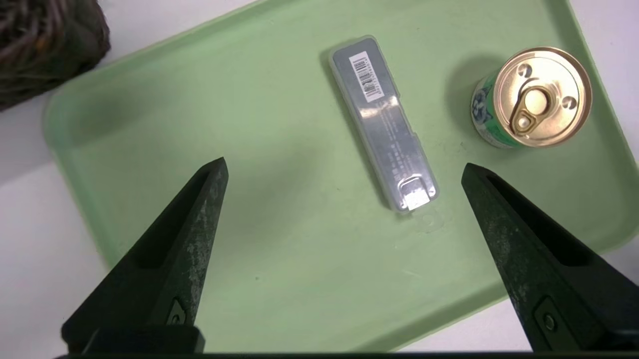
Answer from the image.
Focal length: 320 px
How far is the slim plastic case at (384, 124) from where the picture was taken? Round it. 22 centimetres, roughly.
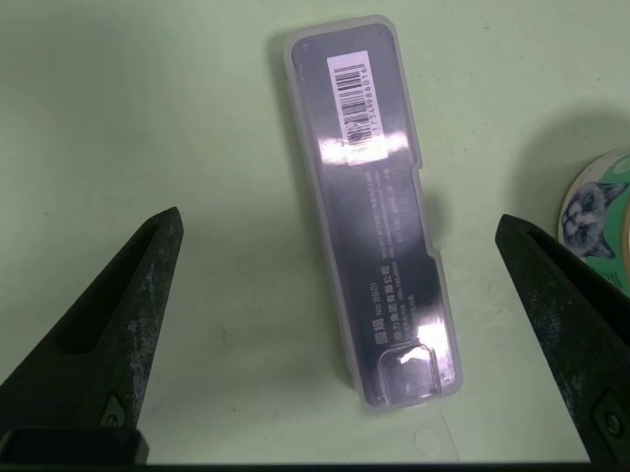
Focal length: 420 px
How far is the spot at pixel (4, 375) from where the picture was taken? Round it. 14 centimetres, roughly.
